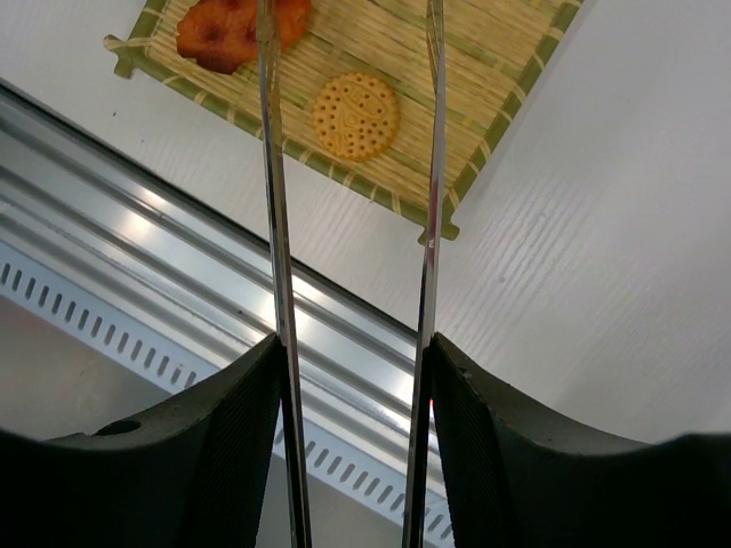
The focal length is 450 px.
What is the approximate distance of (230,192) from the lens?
285mm

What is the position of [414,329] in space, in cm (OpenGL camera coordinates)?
(3.2, -3.4, -29.3)

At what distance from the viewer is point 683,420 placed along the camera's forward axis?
11.24 inches

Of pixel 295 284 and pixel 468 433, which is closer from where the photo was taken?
pixel 468 433

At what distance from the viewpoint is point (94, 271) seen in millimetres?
309

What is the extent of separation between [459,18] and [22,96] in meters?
0.28

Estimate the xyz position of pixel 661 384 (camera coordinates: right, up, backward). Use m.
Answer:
(0.188, -0.068, -0.281)

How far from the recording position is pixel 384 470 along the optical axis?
12.56 inches

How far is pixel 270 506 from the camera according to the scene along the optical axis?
34.4 centimetres

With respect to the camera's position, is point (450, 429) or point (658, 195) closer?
point (450, 429)

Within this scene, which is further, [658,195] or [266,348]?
[658,195]

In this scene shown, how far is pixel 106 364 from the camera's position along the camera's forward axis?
325mm

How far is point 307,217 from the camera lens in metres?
0.28

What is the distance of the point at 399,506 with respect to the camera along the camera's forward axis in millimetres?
325

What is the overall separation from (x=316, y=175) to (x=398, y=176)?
51 mm

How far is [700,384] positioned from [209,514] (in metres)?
0.32

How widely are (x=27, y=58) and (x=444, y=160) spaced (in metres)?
0.27

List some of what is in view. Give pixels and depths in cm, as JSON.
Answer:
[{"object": "mat", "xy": [503, 69], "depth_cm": 24.2}, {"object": "yellow round", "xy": [355, 114], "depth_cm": 24.7}]
